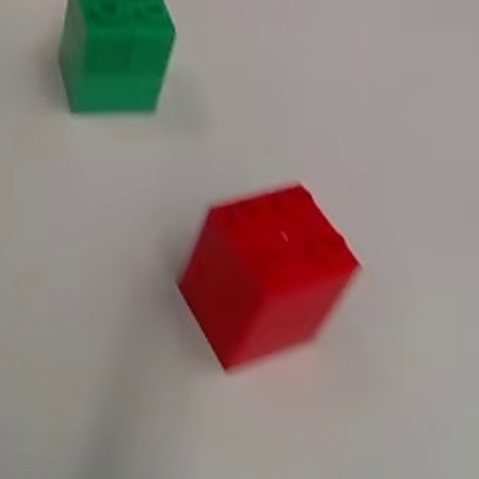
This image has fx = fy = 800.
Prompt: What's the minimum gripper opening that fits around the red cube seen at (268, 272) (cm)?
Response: 4.7

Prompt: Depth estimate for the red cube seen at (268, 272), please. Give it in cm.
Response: 19.7

